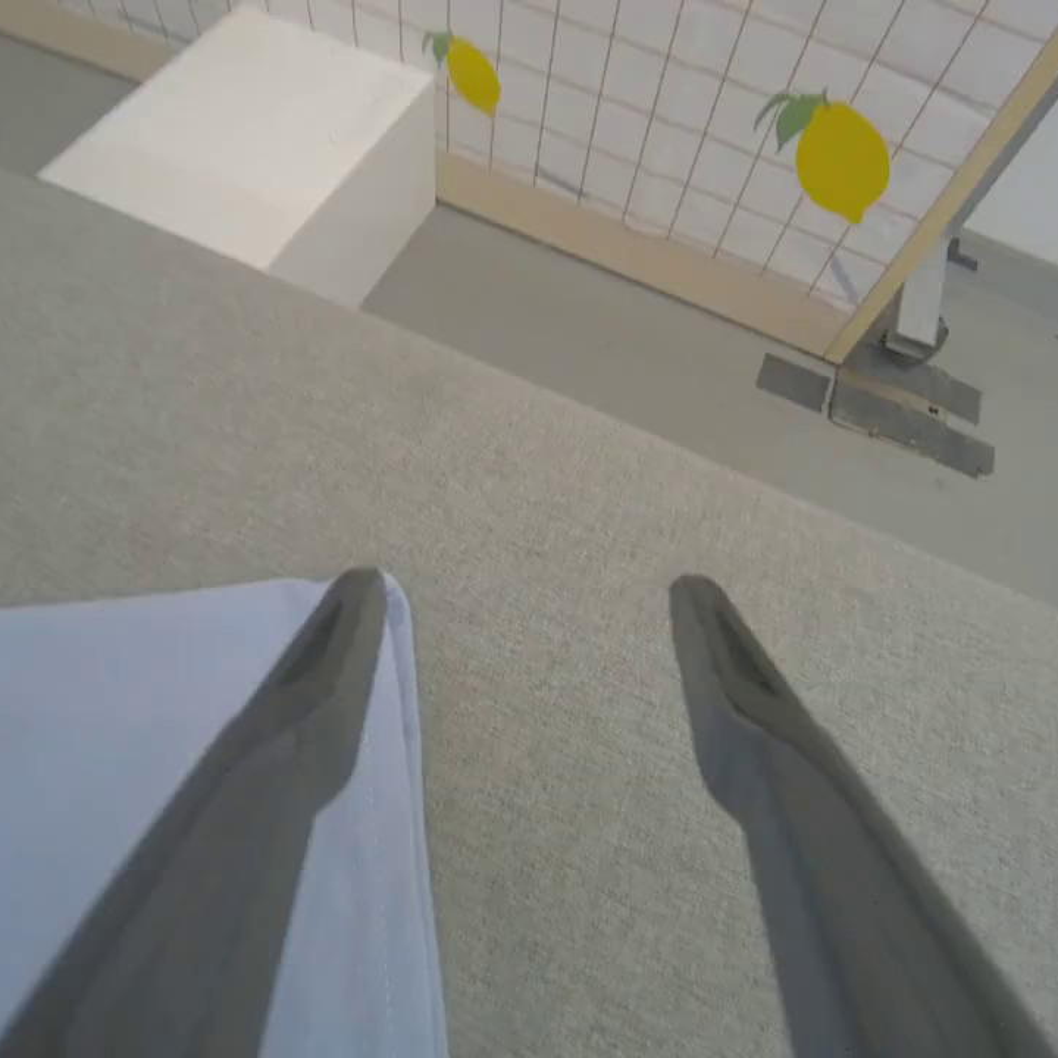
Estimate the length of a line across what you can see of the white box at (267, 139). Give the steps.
Actual span: about 28.9 cm
Opposite edges: (141, 86), (432, 209)
Apparent span = sqrt((432 - 141)^2 + (209 - 86)^2) = 316 px
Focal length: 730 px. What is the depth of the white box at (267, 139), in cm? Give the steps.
Depth = focal length * actual span / apparent span = 730 * 28.9 / 316 = 66.8 cm
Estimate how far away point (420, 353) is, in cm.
27.0
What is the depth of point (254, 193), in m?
0.59
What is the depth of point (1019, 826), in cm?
21.1
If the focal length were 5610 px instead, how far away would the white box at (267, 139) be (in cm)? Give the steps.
Depth = focal length * actual span / apparent span = 5610 * 28.9 / 316 = 513.1 cm
